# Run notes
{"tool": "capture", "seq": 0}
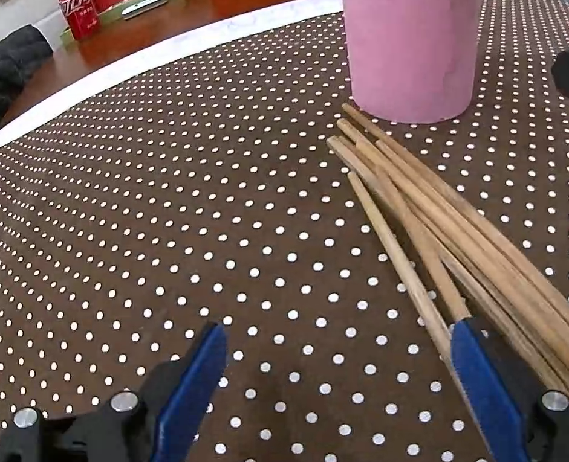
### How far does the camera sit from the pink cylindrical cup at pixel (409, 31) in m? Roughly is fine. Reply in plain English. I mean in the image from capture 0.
0.16 m, roughly.

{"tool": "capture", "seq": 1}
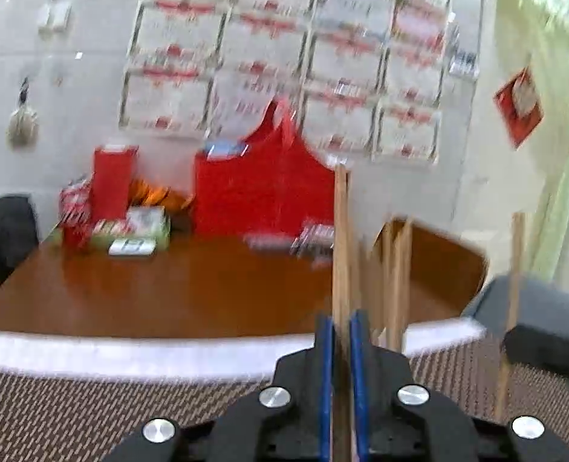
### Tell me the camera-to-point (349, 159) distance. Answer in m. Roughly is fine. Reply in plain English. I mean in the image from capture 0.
Somewhere near 0.19 m.

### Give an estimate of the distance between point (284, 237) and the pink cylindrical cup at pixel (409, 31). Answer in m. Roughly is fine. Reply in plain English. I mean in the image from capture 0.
My estimate is 0.12 m.

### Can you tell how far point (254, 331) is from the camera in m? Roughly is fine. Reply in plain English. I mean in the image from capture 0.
It's about 0.14 m away.

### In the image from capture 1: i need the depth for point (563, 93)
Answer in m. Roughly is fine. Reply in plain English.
It's about 1.47 m away.

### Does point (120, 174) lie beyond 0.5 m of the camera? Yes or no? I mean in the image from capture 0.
no

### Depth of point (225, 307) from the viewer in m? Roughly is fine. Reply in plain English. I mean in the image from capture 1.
It's 0.59 m away.

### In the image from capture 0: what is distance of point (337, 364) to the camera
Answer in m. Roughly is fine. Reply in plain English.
The depth is 0.13 m.

